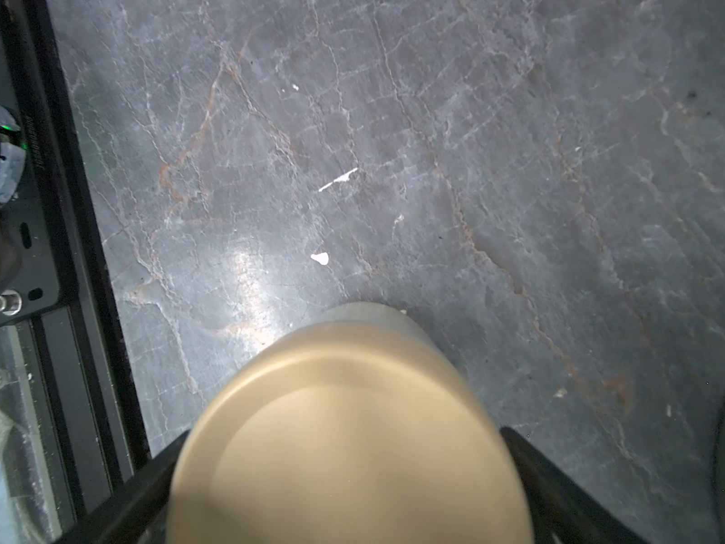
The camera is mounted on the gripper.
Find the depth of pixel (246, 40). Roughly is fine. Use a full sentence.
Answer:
Pixel (246, 40) appears at a camera distance of 0.19 m.
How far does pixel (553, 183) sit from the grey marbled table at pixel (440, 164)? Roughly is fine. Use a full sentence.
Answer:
A string stretched from the grey marbled table at pixel (440, 164) to pixel (553, 183) would measure 0.06 m.
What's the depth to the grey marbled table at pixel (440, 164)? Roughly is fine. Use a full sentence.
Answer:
The estimated depth of the grey marbled table at pixel (440, 164) from the camera is 0.18 m.
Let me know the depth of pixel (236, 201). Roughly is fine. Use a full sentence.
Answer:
From the lens, pixel (236, 201) is about 0.18 m away.
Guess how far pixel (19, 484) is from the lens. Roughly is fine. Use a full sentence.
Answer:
The depth of pixel (19, 484) is 0.19 m.
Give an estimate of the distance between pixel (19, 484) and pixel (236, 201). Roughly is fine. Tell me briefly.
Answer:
Straight-line distance, pixel (19, 484) to pixel (236, 201): 0.22 m.
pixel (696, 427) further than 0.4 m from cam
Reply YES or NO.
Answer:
NO
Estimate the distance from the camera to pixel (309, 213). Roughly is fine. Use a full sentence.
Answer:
The estimated depth of pixel (309, 213) from the camera is 0.18 m.
